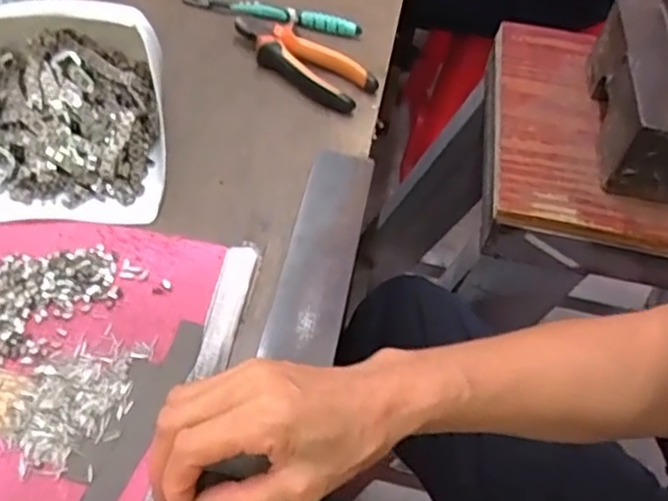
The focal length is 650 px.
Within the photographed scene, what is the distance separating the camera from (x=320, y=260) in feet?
1.540

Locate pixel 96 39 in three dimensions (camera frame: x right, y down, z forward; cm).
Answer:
(-20.0, -17.8, 53.2)

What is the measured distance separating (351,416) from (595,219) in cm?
35.3

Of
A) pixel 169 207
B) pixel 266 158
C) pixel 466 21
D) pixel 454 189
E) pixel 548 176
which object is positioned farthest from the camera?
pixel 466 21

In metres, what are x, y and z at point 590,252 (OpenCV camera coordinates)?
(0.230, 0.001, 0.595)

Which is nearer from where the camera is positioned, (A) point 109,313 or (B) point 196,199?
(A) point 109,313

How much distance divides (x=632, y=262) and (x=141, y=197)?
1.409 ft

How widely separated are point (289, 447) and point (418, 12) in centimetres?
110.3

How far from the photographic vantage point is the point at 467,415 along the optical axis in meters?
0.363

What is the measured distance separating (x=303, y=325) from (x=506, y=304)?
0.998 ft

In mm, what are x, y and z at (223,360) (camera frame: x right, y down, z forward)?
(-70, 69, 410)

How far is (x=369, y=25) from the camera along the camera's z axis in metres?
0.660

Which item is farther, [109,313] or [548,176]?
[548,176]

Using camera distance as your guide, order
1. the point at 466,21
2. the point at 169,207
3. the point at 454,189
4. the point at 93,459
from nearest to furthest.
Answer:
the point at 93,459, the point at 169,207, the point at 454,189, the point at 466,21

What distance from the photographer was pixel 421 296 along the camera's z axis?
624mm

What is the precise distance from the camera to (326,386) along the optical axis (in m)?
0.327

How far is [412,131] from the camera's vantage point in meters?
1.496

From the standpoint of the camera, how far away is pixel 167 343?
0.409 m

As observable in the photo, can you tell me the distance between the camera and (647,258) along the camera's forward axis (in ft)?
1.931

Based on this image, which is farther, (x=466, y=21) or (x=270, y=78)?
(x=466, y=21)

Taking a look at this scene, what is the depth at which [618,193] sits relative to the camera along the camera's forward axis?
59.5cm

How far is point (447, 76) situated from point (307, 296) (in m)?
1.034

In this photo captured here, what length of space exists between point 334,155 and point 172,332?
0.206 metres
